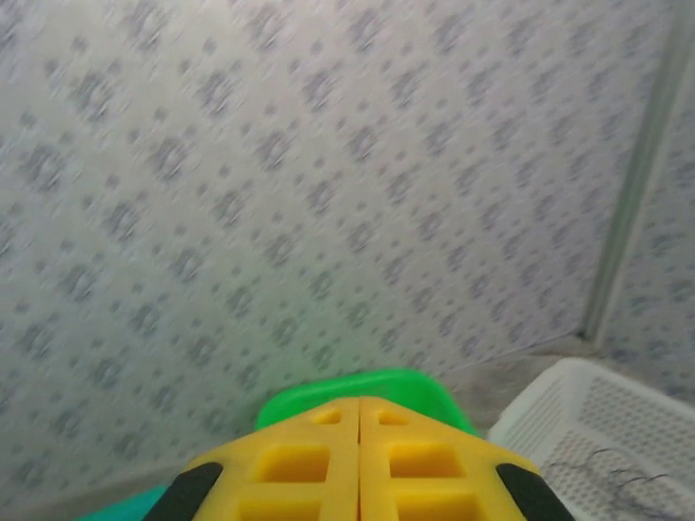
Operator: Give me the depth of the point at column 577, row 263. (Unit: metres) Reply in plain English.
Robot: The z-distance from the camera to the point at column 577, row 263 is 0.832 m.
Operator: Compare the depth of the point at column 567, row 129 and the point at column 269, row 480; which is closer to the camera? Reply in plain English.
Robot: Of the point at column 567, row 129 and the point at column 269, row 480, the camera is closer to the point at column 269, row 480.
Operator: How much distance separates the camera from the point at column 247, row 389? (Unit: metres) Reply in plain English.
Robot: The depth of the point at column 247, row 389 is 0.630 m.
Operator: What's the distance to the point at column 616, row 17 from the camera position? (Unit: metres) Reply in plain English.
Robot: The point at column 616, row 17 lies at roughly 0.626 m from the camera.
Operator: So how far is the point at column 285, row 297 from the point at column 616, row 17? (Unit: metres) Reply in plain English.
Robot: The point at column 285, row 297 and the point at column 616, row 17 are 0.638 m apart.
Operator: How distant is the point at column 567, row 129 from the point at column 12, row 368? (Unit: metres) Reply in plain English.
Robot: The direct distance between the point at column 12, row 368 and the point at column 567, row 129 works out to 0.829 m.
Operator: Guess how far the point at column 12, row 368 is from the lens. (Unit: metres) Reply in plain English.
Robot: The distance from the camera to the point at column 12, row 368 is 0.484 m.
